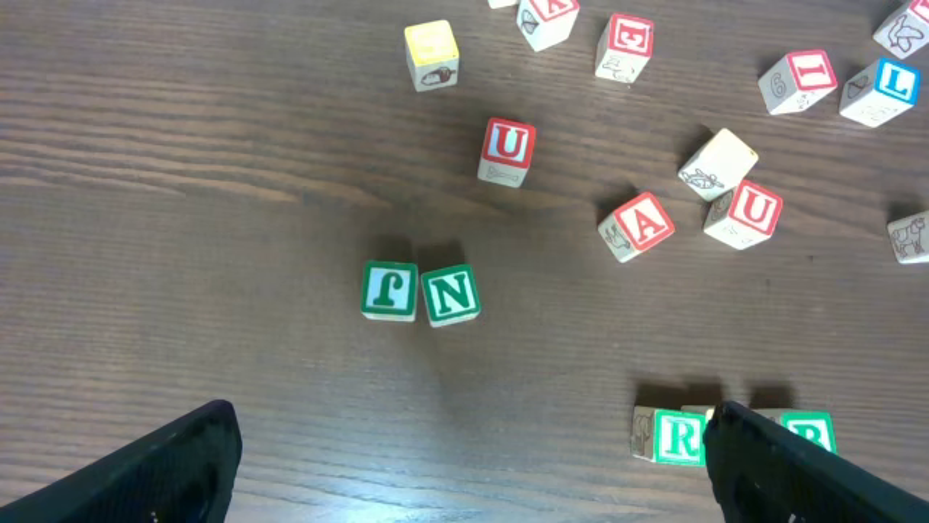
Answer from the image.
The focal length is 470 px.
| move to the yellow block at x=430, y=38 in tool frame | left: 2.4 centimetres, up: 6.8 centimetres, forward: 26.8 centimetres |
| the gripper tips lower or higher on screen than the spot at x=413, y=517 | higher |
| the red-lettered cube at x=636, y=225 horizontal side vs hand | right |
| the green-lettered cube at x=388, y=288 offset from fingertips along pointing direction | 16.2 centimetres |
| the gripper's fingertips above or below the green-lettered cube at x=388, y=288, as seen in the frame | below |
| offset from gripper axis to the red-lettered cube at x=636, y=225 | right: 10.3 centimetres, down: 3.4 centimetres |
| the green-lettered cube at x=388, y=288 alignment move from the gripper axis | left: 4.5 centimetres, down: 5.9 centimetres |
